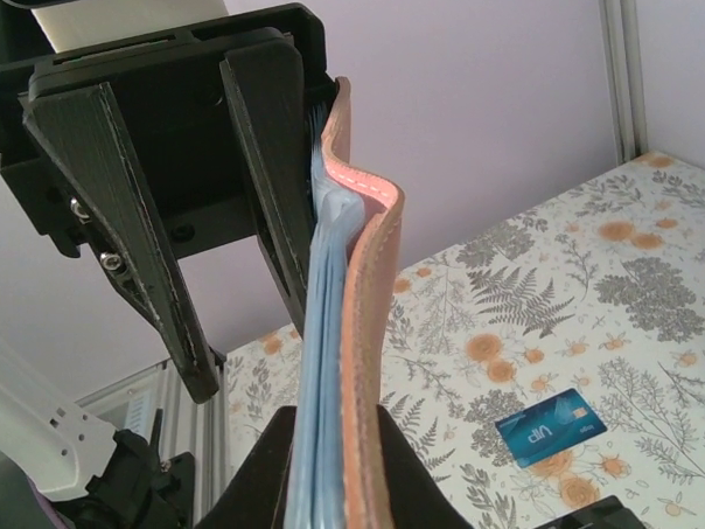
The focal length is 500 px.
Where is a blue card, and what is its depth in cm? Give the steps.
Location: (557, 423)
Endpoints: (507, 446), (590, 408)
Apparent size = sqrt((590 - 507)**2 + (446 - 408)**2) = 91 px
Real size ~ 8.5 cm
Depth = focal length * real size / apparent size = 500 * 8.5 / 91 = 46.7 cm
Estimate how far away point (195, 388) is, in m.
0.100
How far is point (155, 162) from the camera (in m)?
0.147
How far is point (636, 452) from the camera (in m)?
0.420
